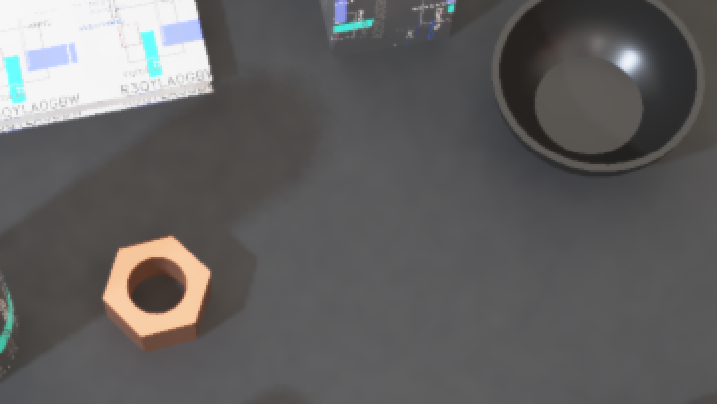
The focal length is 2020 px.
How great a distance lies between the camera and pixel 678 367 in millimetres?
826

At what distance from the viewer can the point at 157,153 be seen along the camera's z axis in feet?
2.806

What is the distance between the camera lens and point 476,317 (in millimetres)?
831

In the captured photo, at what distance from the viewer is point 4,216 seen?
0.842 m

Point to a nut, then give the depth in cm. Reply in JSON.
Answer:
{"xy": [145, 266], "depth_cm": 82.1}

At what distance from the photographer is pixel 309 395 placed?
816 mm

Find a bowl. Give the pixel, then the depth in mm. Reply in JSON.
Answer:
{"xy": [597, 78], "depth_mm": 870}

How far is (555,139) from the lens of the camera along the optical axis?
859mm
